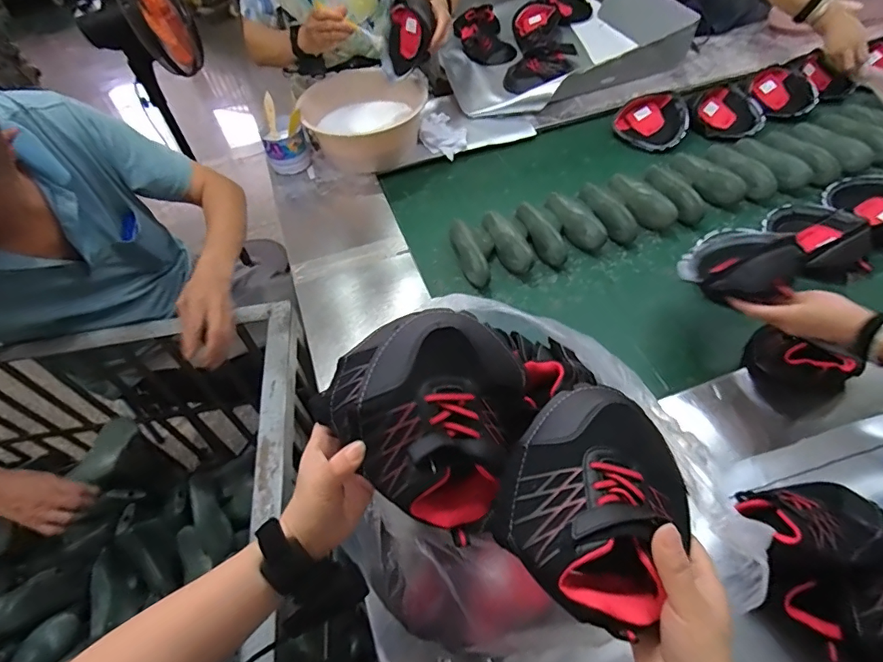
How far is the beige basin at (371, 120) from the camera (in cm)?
122.5
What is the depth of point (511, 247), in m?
0.973
